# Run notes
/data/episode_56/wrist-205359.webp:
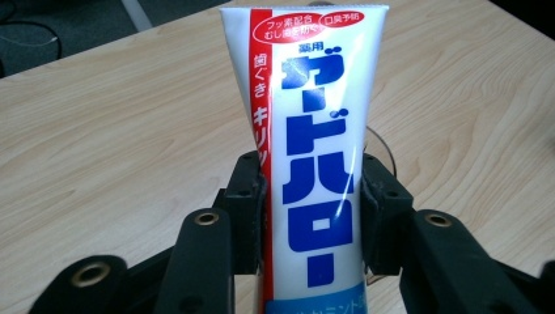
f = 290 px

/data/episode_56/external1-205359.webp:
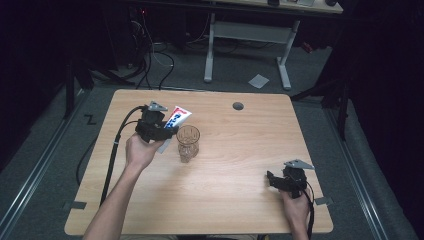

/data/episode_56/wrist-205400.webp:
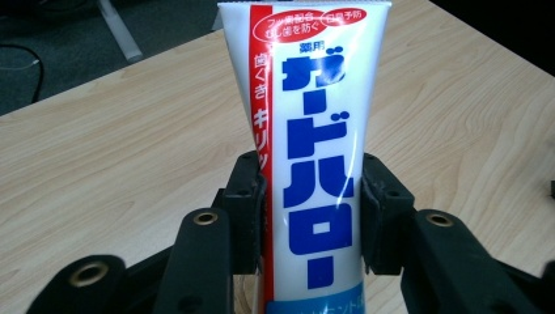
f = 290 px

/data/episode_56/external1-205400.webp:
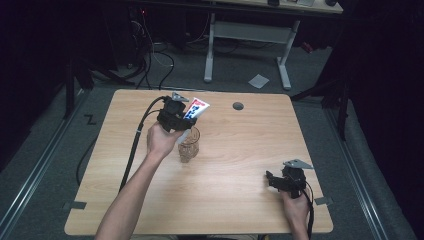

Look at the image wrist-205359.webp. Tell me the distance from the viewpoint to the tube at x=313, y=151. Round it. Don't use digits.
eight centimetres
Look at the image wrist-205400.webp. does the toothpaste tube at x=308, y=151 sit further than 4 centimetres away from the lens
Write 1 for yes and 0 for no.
1
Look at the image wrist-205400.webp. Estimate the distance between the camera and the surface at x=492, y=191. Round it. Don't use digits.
twenty-nine centimetres
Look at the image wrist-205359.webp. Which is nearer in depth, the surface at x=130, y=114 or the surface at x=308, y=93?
the surface at x=308, y=93
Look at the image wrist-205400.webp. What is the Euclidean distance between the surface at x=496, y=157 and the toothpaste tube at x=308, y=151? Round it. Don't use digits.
thirty-three centimetres
